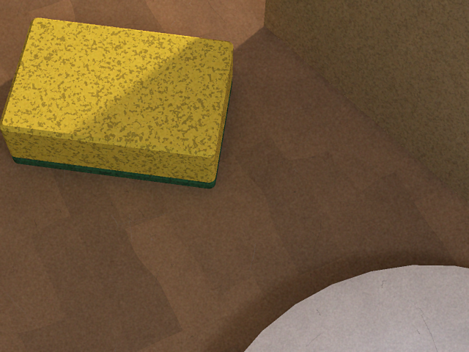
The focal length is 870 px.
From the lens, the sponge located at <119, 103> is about 42.2 centimeters away.
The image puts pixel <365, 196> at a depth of 44.0 centimeters.
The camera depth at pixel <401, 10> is 38.2 centimeters.
